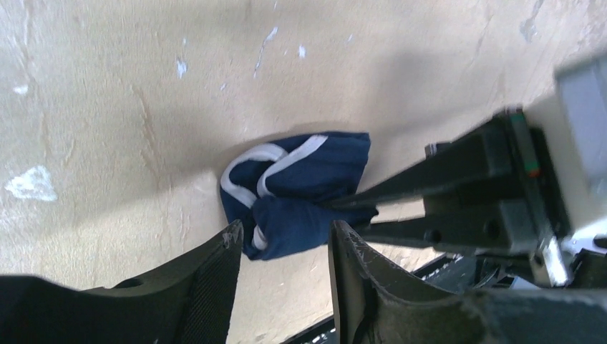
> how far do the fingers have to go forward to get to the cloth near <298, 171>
57 millimeters
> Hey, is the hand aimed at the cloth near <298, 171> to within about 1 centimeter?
nope
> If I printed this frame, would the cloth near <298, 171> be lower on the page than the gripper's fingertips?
nope
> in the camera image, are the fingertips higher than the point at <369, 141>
nope
